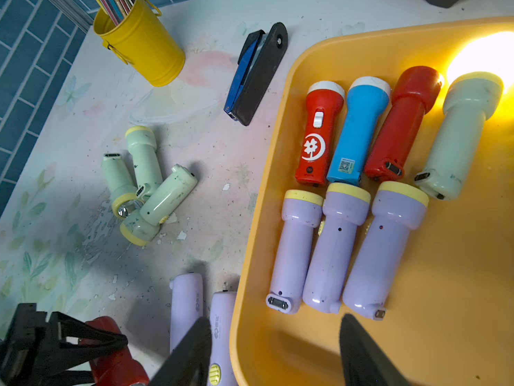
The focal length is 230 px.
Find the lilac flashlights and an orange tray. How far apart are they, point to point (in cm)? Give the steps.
Lilac flashlights: pixel (185, 303), depth ~ 27.7 cm
Orange tray: pixel (490, 264), depth ~ 21.7 cm
Offset across the image ~ 31.3 cm
Depth offset = 27.7 - 21.7 = 6.0 cm
Straight-line distance = sqrt(offset across the image**2 + depth offset**2) = sqrt(31.3**2 + 6.0**2) = 31.9 cm
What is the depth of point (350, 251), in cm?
23.6
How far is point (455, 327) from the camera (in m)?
0.213
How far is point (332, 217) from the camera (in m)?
0.243
